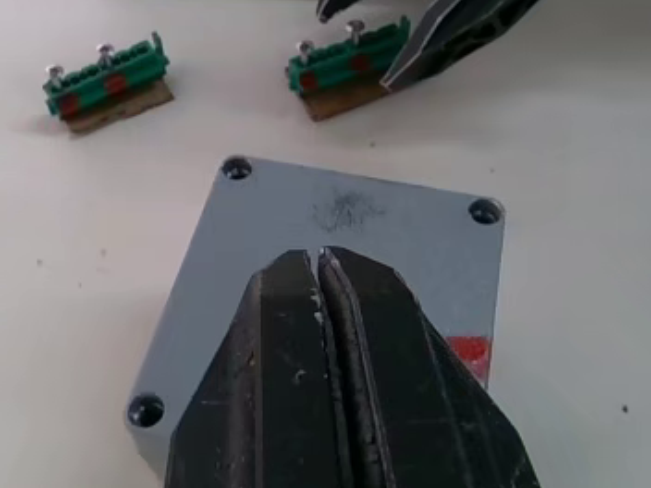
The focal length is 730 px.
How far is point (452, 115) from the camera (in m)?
0.266
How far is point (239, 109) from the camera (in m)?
0.280
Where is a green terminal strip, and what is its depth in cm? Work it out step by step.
Position in the image: (130, 69)
Edges: (46, 99), (162, 50)
Apparent size = √((162 - 46)² + (99 - 50)²) = 126 px
Physical size ≈ 4.7 cm
Depth = focal length × physical size / apparent size = 730 × 4.7 / 126 = 27.2 cm
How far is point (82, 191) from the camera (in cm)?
26.5
